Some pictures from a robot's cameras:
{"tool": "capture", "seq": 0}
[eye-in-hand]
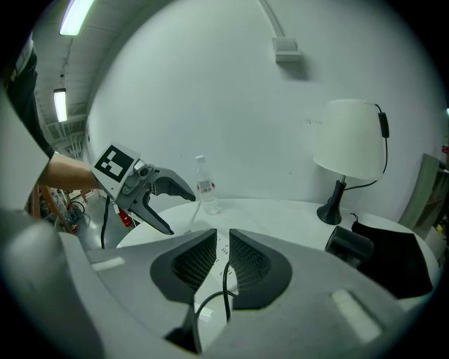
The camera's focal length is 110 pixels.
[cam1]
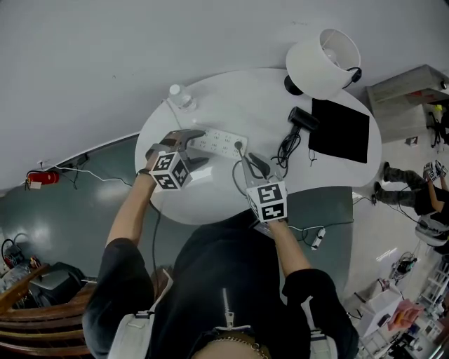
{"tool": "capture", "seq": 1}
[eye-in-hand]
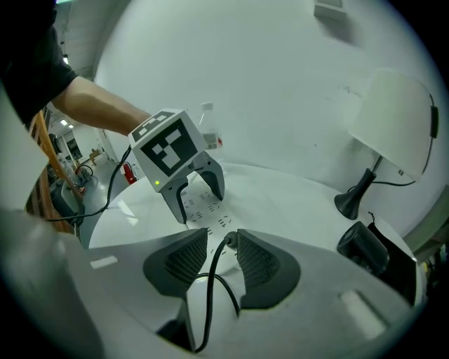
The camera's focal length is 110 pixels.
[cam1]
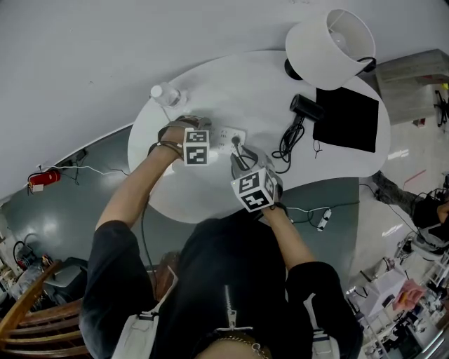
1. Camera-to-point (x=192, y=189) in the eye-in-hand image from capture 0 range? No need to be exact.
57 cm.
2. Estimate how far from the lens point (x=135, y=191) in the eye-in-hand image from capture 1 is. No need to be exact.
32 cm.
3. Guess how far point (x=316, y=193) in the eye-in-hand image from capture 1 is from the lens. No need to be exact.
27 cm.
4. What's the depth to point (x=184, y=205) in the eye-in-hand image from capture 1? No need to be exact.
23 cm.
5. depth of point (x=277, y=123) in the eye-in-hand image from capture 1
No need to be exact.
28 cm.
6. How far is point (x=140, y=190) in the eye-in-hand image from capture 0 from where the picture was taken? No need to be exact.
17 cm.
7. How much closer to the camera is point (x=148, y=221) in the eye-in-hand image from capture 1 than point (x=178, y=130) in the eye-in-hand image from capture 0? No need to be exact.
23 cm.
